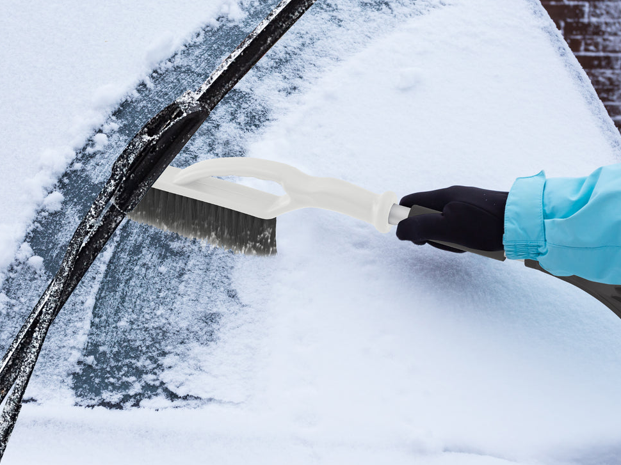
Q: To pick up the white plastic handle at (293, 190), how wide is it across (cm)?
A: 5.3 centimetres
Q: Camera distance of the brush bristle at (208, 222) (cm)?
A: 79.0 centimetres
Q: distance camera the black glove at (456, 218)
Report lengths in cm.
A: 72.1 centimetres
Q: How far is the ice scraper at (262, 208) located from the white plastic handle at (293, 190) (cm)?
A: 4.0 centimetres
